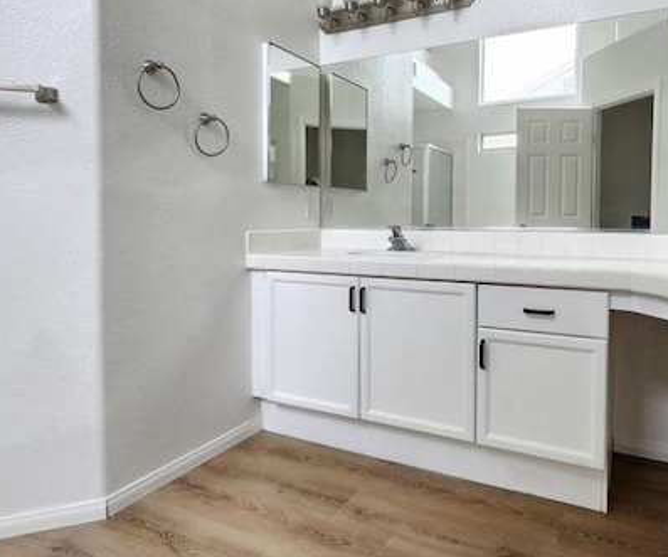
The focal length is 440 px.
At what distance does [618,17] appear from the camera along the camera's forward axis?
154 centimetres

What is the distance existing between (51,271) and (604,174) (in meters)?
2.08

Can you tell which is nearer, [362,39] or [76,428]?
[76,428]

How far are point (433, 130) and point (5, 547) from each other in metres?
2.15

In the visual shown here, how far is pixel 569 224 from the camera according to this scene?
179 centimetres

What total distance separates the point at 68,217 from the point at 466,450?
1.60 m

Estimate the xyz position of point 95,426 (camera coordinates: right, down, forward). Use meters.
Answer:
(-0.74, 0.46, 1.67)

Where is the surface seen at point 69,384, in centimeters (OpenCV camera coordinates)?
(-81, 32, 165)

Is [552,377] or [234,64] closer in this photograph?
[552,377]

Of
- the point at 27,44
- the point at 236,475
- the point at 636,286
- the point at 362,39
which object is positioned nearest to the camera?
the point at 636,286

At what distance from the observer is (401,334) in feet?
5.59

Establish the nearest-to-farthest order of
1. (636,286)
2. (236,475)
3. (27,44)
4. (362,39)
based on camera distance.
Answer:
1. (636,286)
2. (27,44)
3. (236,475)
4. (362,39)

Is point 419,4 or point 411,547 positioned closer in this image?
point 411,547

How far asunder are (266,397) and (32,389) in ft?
2.78

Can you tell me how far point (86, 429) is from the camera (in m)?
1.67

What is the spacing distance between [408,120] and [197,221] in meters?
1.12

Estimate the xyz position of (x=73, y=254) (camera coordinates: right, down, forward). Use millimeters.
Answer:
(-804, -93, 1591)

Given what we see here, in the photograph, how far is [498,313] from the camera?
4.86ft

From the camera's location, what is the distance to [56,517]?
5.51ft

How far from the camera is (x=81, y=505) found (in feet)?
5.55

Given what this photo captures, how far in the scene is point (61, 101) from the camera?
1519mm

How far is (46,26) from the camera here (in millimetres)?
1485

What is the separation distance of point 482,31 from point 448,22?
0.61ft
